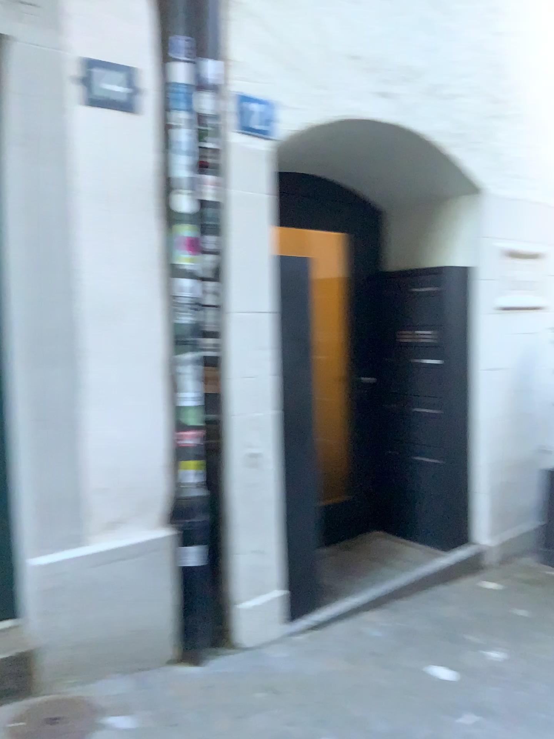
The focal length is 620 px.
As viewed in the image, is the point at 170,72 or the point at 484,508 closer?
the point at 170,72

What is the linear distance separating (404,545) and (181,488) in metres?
1.85

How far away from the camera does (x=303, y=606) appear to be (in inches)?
113

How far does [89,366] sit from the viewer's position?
2.21m

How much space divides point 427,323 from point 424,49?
5.13 feet

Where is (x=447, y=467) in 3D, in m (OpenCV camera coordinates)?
(1.09, 0.67, 3.90)

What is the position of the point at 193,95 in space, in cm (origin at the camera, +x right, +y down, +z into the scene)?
(-33, -108, 249)

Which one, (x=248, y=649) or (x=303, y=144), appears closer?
(x=248, y=649)

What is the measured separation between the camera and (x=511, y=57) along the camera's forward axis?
3.52 metres

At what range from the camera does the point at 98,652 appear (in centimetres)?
226

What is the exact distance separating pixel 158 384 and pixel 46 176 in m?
0.84

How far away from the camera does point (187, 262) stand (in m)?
2.51

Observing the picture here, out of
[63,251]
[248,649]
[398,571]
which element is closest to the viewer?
[63,251]

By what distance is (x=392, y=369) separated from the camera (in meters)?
3.70

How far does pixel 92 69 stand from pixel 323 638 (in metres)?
2.46

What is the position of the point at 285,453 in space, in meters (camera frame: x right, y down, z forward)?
(0.04, 0.40, 2.69)

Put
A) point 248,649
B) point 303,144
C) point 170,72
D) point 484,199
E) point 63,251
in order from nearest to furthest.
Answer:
point 63,251, point 170,72, point 248,649, point 303,144, point 484,199

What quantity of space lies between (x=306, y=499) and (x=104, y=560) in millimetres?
960

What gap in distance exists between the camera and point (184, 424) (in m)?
2.55

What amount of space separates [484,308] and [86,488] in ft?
8.34

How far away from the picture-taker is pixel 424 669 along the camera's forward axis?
252 centimetres

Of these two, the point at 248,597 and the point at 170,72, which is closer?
the point at 170,72

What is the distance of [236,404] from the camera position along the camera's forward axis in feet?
8.47
